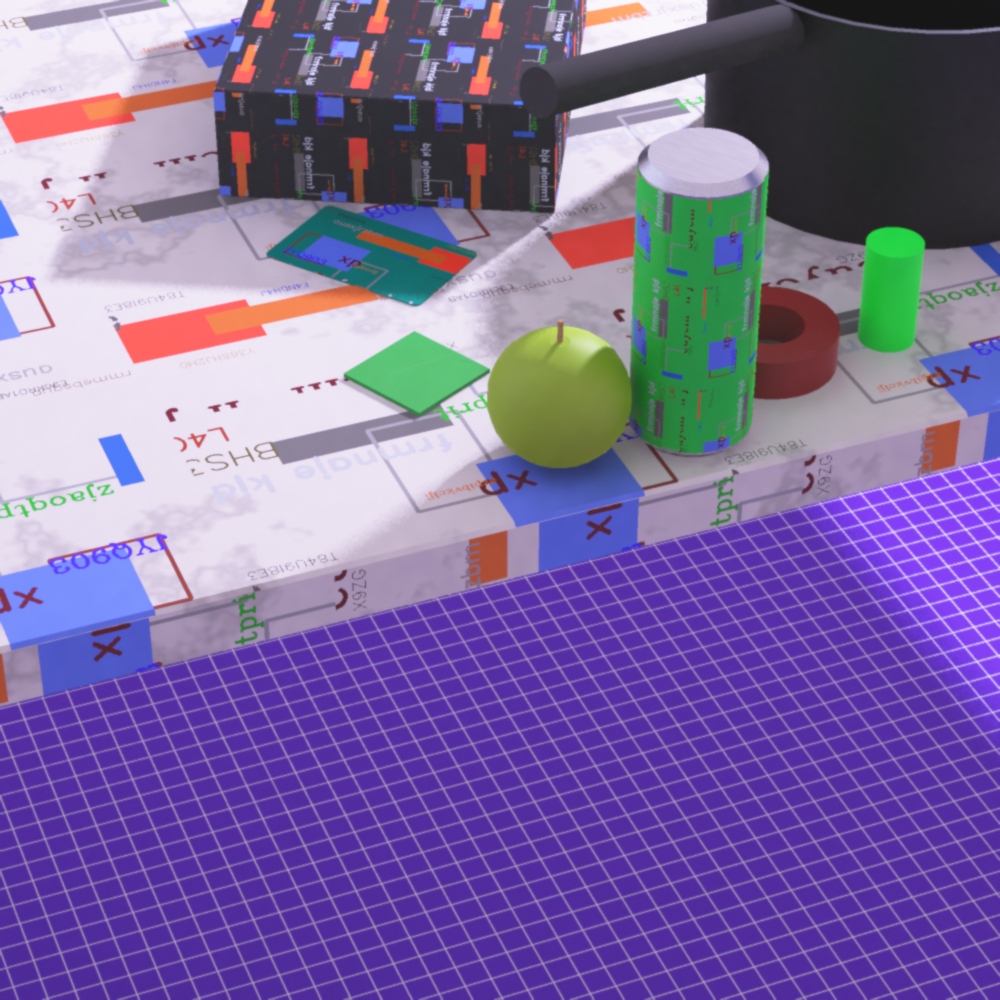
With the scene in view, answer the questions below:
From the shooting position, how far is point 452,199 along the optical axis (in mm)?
1365

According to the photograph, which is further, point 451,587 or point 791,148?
point 791,148

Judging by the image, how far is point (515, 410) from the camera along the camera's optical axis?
1.168 m

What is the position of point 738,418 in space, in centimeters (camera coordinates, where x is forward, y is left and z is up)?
(119.8, -10.1, 3.4)

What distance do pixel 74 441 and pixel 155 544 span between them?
0.083 meters

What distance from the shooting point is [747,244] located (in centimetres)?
114.5

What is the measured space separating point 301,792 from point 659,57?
105.7 centimetres

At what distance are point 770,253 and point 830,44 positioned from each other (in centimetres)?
10.6

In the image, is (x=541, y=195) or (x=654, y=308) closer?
(x=654, y=308)

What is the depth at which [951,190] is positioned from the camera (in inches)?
51.95

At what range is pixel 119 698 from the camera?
2.255 metres

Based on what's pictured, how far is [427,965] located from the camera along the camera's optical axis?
2.022 m

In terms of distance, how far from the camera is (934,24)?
4.843 feet

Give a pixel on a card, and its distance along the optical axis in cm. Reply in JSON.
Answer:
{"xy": [372, 255], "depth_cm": 133.3}

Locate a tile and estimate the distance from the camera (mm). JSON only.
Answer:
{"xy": [416, 373], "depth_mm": 1252}

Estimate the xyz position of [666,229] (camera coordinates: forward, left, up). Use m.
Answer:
(1.138, -0.067, 0.109)

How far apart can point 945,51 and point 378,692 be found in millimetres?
1091

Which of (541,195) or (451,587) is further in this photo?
(541,195)

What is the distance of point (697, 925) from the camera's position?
6.741 ft
